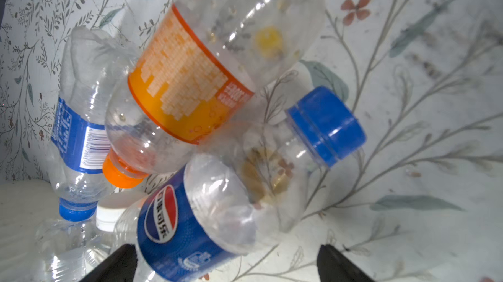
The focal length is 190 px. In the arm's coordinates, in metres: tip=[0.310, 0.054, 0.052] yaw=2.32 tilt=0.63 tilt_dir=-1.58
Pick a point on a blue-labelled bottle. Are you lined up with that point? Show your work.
Blue-labelled bottle: at (190, 231)
Where the gripper would land, going straight down: (225, 254)
Gap right in the picture: about -0.008 m
Gap up in the picture: about 0.017 m
Picture right, in the arm's axes = (cos(yaw), sin(yaw)) = (cos(2.32), sin(2.32)) = (-0.681, 0.732)
Picture up, in the arm's axes = (-sin(yaw), cos(yaw)) = (-0.732, -0.681)
Move = gap right * picture right + gap up * picture up = -0.008 * (-0.681, 0.732) + 0.017 * (-0.732, -0.681) = (-0.007, -0.017) m
Goal = tip + move = (0.310, 0.054) + (-0.007, -0.017) = (0.303, 0.037) m
Distance to move = sqrt((-0.007)^2 + (-0.017)^2) = 0.018 m
Lined up (within 0.02 m)? 0.018 < 0.02, so yes
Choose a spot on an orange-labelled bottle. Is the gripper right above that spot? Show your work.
Orange-labelled bottle: at (184, 73)
Where the gripper would land, going straight down: (225, 254)
Gap right in the picture: about -0.009 m
Gap up in the picture: about 0.080 m
Picture right, in the arm's axes = (cos(yaw), sin(yaw)) = (cos(2.32), sin(2.32)) = (-0.681, 0.732)
Picture up, in the arm's axes = (-sin(yaw), cos(yaw)) = (-0.732, -0.681)
Move = gap right * picture right + gap up * picture up = -0.009 * (-0.681, 0.732) + 0.080 * (-0.732, -0.681) = (-0.052, -0.061) m
Goal = tip + move = (0.310, 0.054) + (-0.052, -0.061) = (0.258, -0.007) m
Distance to move = sqrt((-0.052)^2 + (-0.061)^2) = 0.080 m
Lined up (within 0.02 m)? 0.080 >= 0.02, so no
